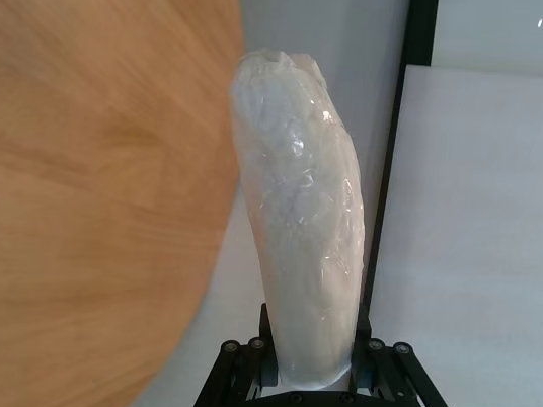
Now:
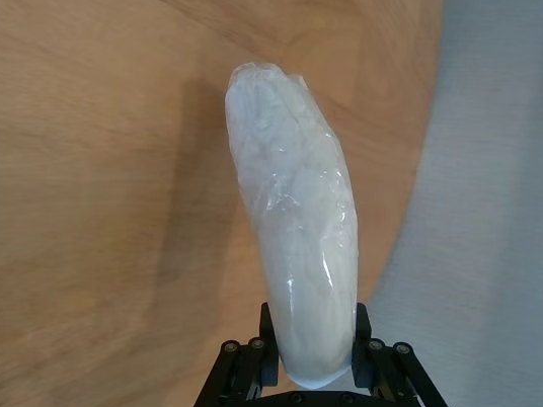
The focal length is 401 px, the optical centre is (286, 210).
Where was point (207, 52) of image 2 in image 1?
[27, 190]
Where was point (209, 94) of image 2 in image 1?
[27, 217]
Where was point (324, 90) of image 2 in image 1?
[128, 200]
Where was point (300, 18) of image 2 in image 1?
[108, 155]
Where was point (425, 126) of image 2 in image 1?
[229, 211]
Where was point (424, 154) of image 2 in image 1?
[228, 233]
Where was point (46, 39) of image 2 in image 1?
out of view
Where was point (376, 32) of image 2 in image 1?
[178, 152]
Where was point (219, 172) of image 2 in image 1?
[31, 269]
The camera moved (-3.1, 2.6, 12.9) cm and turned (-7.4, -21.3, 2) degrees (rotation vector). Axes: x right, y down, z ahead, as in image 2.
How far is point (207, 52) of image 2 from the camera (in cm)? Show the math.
In image 1: (27, 190)
Lens distortion: small
With the camera's turn undone = (27, 190) rotated by (7.4, 21.3, -2) degrees = (201, 149)
Shift in y = 149 − 52 = 97 px
Pixels from centre = 149 − 210 = -61 px
Depth = (focal length × move down − pixels from centre × move ahead) / shift = (401 × 2.6 − (-61) × 12.9) / 97 = (1042.6 − (-786.9)) / 97 = 1829.5 / 97 = 18.9 cm
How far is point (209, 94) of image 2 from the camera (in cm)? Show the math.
In image 1: (27, 217)
Lens distortion: small
With the camera's turn undone = (27, 217) rotated by (7.4, 21.3, -2) degrees = (203, 173)
Shift in y = 173 − 94 = 79 px
Pixels from centre = 173 − 210 = -37 px
Depth = (focal length × move down − pixels from centre × move ahead) / shift = (401 × 2.6 − (-37) × 12.9) / 79 = (1042.6 − (-477.3)) / 79 = 1519.9 / 79 = 19.2 cm
